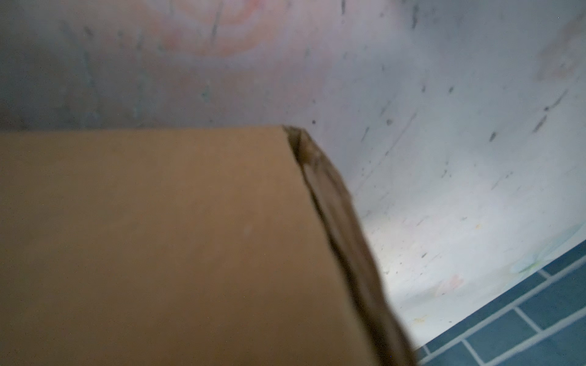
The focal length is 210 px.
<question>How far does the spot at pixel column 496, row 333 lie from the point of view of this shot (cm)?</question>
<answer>33.0</answer>
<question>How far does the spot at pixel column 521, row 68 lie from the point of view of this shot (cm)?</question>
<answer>9.3</answer>
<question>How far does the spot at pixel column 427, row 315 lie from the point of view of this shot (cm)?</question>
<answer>25.6</answer>
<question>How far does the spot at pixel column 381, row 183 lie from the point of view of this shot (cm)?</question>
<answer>10.9</answer>
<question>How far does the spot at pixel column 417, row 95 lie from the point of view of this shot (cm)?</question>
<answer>8.7</answer>
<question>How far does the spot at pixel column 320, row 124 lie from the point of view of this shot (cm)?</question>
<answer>8.2</answer>
